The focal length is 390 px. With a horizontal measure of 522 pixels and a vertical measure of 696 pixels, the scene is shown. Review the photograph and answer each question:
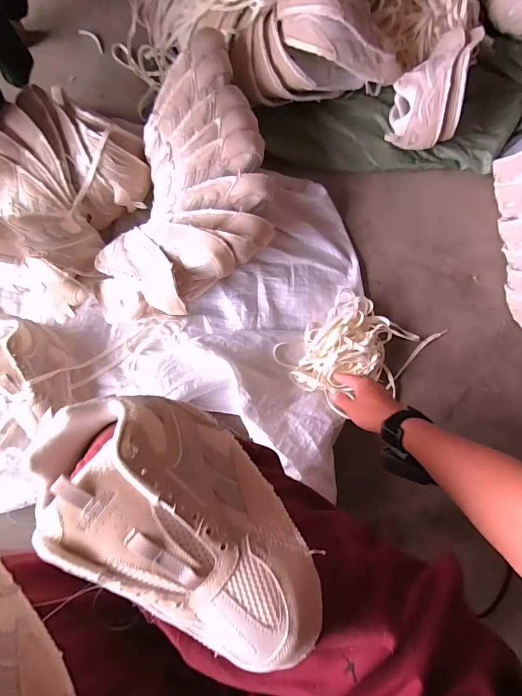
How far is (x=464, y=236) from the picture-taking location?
0.834 metres

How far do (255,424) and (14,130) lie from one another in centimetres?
60.8

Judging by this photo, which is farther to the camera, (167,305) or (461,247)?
(461,247)

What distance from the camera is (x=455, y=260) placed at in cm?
83.3

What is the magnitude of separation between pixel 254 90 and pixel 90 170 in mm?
331

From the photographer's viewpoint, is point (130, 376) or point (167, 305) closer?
point (167, 305)

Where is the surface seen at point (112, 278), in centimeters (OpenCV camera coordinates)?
(-25.0, -11.6, 65.7)

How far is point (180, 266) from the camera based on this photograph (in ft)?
2.093

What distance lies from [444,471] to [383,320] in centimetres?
41.2

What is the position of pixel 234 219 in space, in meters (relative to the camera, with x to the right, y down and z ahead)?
(-0.044, -0.214, 0.651)

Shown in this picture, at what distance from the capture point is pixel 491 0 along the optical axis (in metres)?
0.808

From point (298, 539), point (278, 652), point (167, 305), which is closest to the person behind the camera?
point (278, 652)

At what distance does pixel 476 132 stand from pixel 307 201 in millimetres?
413

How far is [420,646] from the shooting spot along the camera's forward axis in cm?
29.8

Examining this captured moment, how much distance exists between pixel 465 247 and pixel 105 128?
732 millimetres

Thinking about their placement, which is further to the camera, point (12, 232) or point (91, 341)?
point (91, 341)

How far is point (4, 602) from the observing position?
308 millimetres

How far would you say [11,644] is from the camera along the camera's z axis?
29.8 cm

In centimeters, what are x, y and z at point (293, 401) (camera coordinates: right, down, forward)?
(6.1, 10.0, 73.6)

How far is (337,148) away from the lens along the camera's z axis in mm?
829

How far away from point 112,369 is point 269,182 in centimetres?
45.4

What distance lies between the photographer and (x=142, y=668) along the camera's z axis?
1.108ft

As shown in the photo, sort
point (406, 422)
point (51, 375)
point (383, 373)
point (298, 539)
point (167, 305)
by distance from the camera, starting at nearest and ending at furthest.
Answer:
point (298, 539), point (406, 422), point (167, 305), point (51, 375), point (383, 373)
